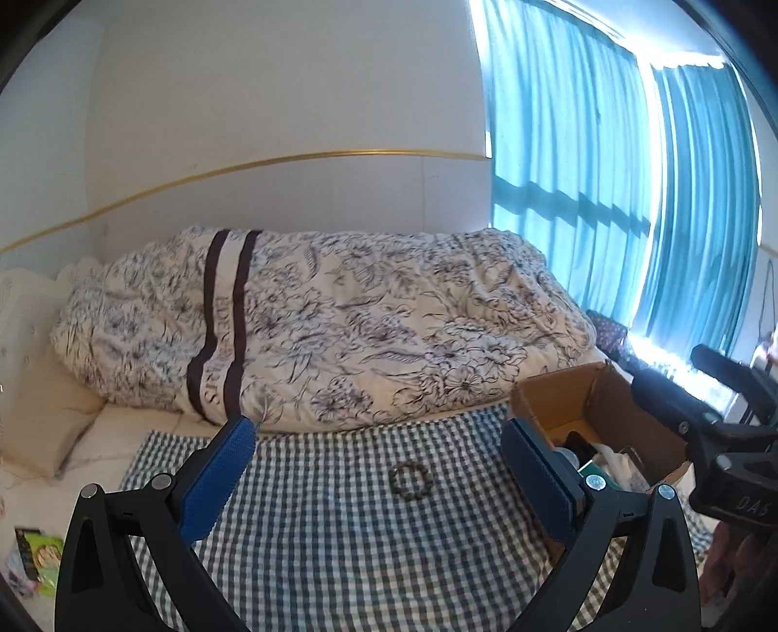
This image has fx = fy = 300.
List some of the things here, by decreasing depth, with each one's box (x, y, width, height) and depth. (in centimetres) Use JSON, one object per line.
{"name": "floral duvet", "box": [52, 227, 543, 205], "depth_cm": 73.2}
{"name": "brown cardboard box", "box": [510, 363, 179, 122], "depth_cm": 47.7}
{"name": "checkered cloth", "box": [122, 404, 428, 228], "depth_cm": 37.1}

